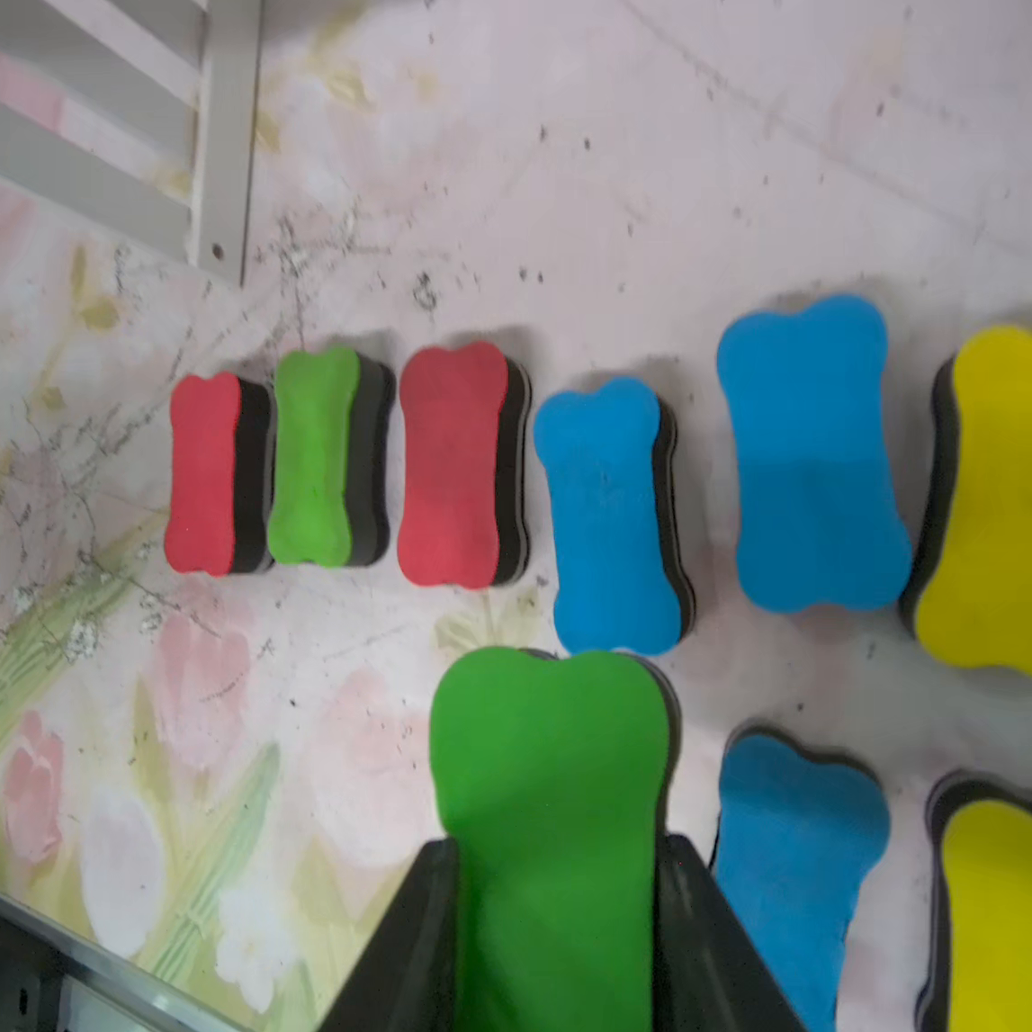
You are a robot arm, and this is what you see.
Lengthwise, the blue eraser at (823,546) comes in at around 66 millimeters.
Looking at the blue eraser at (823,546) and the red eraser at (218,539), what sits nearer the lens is the blue eraser.
